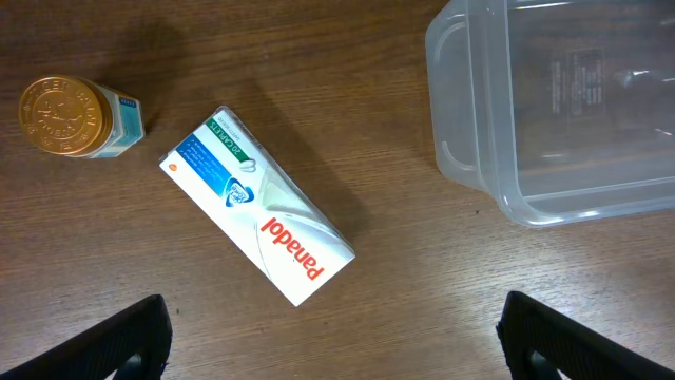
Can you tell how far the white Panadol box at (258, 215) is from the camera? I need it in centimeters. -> The camera sees the white Panadol box at (258, 215) at a depth of 20.4 cm.
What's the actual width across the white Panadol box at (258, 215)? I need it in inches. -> To grasp the white Panadol box at (258, 215), the gripper must open about 2.0 in.
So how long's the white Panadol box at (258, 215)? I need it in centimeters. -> The object referred to as the white Panadol box at (258, 215) is roughly 11.9 cm long.
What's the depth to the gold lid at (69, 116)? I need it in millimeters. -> The camera sees the gold lid at (69, 116) at a depth of 165 mm.
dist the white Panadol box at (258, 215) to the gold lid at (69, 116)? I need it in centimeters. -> From the white Panadol box at (258, 215) to the gold lid at (69, 116) it is 10.5 cm.
